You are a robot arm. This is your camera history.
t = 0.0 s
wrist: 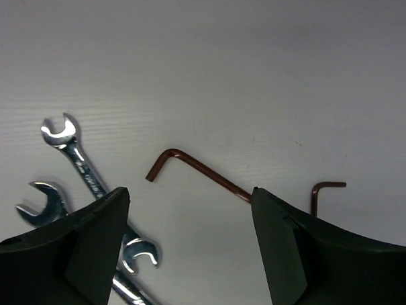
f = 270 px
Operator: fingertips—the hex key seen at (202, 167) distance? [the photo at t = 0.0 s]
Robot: The fingertips are 9.2 centimetres from the hex key seen at (202, 167).
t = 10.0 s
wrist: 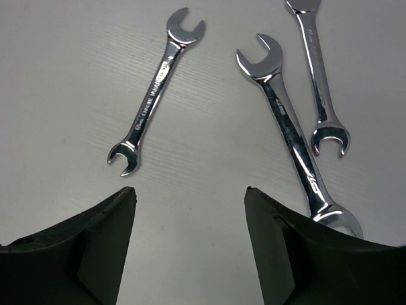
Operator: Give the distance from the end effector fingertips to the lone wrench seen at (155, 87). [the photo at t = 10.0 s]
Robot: My estimate: 15.6 centimetres.
